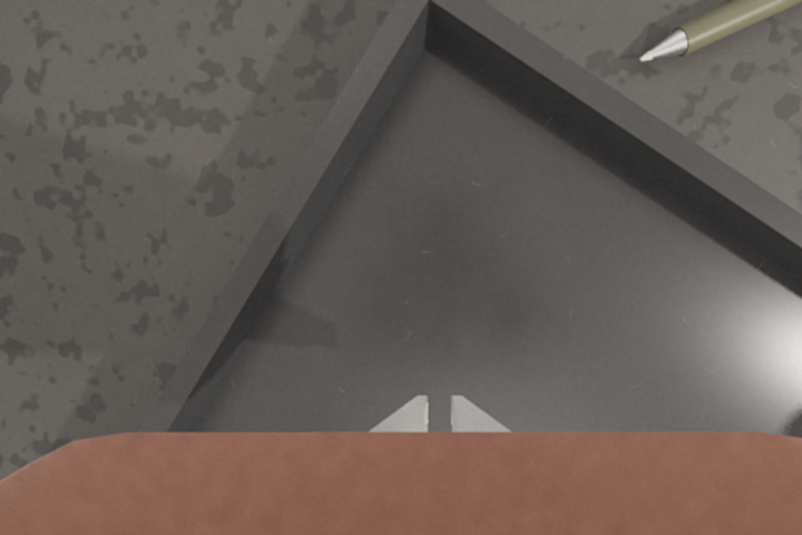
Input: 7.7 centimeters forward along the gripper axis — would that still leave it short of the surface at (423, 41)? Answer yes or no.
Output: No
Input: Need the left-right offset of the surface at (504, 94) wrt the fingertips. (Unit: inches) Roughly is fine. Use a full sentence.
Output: To line the gripper up with the surface at (504, 94), it needs to move 1 inch to the right.
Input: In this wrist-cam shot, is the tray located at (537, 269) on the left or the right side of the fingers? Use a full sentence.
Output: Relative to my fingers, the tray located at (537, 269) is on my right.
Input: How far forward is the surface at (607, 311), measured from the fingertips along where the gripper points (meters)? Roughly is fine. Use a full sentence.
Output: In the gripper's forward direction, the gap from the tips to the surface at (607, 311) measures 0.03 meters.
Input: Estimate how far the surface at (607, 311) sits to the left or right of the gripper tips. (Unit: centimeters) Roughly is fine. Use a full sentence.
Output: The horizontal offset in the image from the tool tip to the surface at (607, 311) is 6 centimeters to the right.
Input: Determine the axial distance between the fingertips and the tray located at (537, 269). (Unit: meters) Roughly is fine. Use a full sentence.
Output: The fingertips would draw even with the tray located at (537, 269) after a forward move of 0.04 meters.
